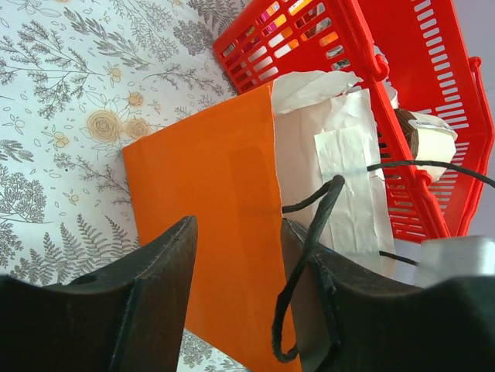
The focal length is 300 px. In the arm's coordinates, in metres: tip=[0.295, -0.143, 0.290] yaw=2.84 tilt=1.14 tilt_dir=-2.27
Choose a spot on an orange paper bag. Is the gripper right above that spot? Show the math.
Orange paper bag: pixel (206, 167)
Where the gripper would land: (92, 223)
Gap right in the image ≈ 0.029 m
Gap up in the image ≈ 0.044 m
Image right, in the arm's axes = (cos(yaw), sin(yaw)) = (cos(2.84), sin(2.84)) = (-0.955, 0.297)
Image up, in the arm's axes = (-sin(yaw), cos(yaw)) = (-0.297, -0.955)
Move = gap right * image right + gap up * image up = 0.029 * (-0.955, 0.297) + 0.044 * (-0.297, -0.955) = (-0.041, -0.033) m
Goal = tip + move = (0.295, -0.143) + (-0.041, -0.033) = (0.254, -0.176) m
Length of the move = sqrt((-0.041)^2 + (-0.033)^2) = 0.053 m
Lined up (within 0.02 m)? 0.053 >= 0.02, so no
